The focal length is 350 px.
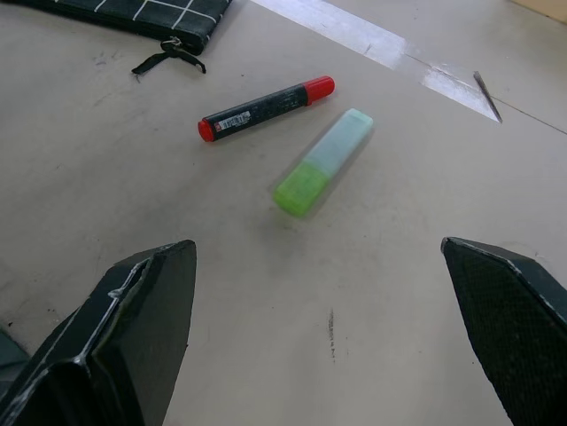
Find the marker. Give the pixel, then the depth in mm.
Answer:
(266, 106), 251 mm

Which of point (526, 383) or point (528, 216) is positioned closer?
point (526, 383)

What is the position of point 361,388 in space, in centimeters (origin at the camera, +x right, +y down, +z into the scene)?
(4.1, 8.7, 17.2)

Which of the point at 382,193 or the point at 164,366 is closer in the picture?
the point at 164,366

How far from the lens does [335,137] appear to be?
0.244 meters

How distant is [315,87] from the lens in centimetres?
26.4

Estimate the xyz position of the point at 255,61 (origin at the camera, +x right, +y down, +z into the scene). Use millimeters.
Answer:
(-19, -123, 284)

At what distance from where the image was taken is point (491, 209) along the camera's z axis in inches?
9.39

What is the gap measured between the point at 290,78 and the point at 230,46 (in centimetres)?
6.0

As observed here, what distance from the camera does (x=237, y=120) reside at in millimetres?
244

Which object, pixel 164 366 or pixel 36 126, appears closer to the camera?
pixel 164 366

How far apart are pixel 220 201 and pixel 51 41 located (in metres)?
0.209

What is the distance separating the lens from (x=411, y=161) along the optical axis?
250 mm

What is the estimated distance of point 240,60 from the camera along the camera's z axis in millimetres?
282

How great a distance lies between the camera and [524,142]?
10.94 inches

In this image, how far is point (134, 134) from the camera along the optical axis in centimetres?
24.0

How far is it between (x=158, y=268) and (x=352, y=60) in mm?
283

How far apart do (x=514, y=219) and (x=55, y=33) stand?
1.253 feet
